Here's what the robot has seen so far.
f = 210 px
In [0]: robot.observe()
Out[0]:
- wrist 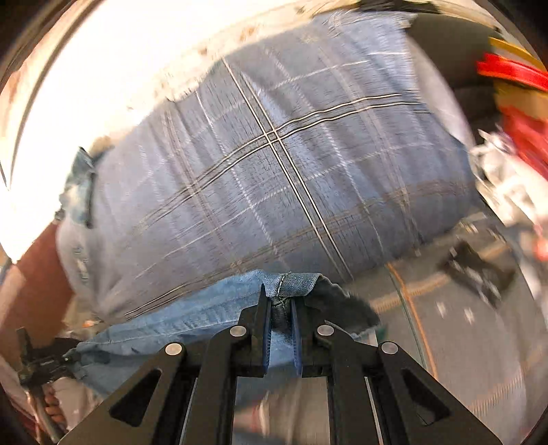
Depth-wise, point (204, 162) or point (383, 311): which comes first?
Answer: point (383, 311)
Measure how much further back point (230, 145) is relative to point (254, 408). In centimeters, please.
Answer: 9.5
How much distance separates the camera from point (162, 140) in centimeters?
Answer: 31.1
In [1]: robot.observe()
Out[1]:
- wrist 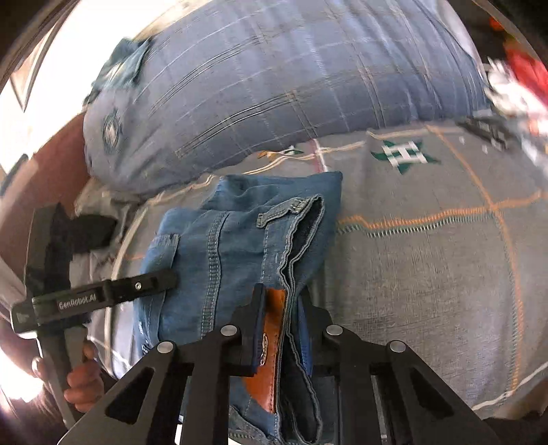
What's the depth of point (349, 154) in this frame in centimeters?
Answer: 28.6
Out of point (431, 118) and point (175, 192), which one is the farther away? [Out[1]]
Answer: point (175, 192)
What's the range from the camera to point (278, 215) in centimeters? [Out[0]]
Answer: 31.9
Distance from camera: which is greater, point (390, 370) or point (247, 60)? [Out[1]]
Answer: point (247, 60)
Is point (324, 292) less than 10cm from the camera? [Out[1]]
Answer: nope
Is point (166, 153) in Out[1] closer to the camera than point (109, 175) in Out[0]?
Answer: nope
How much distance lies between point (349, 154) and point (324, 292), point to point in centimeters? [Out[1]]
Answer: 21.0
